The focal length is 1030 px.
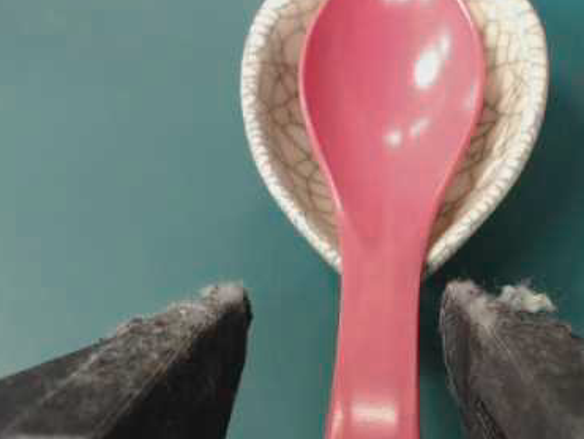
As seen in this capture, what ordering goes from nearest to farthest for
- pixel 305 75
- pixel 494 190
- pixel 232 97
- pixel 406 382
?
1. pixel 406 382
2. pixel 494 190
3. pixel 305 75
4. pixel 232 97

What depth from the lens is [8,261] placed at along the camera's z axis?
222mm

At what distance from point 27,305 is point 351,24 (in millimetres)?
91

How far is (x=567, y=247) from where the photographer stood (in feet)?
0.706

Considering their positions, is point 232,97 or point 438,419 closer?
point 438,419

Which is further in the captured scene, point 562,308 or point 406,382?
point 562,308

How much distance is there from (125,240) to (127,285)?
0.012m

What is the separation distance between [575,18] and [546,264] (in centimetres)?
8.0

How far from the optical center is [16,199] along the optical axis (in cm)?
23.3

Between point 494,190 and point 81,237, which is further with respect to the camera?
point 81,237

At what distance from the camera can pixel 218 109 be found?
0.248 m

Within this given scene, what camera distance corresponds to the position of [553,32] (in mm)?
258

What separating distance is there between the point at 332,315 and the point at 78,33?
4.29 inches

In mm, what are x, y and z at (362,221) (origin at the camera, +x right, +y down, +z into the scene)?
(13, 0, 191)

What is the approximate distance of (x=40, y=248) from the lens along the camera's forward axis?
0.224 m

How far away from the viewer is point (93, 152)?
0.791ft

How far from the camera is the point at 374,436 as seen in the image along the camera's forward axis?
0.146 meters

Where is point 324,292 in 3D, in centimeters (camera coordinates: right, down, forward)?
(0.7, 1.5, 21.2)

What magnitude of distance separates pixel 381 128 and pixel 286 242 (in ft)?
0.104

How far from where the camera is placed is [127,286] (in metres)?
0.216

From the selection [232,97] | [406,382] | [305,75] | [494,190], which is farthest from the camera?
[232,97]

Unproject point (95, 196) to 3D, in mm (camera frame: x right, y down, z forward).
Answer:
(-44, -5, 233)

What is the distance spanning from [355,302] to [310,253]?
49 millimetres
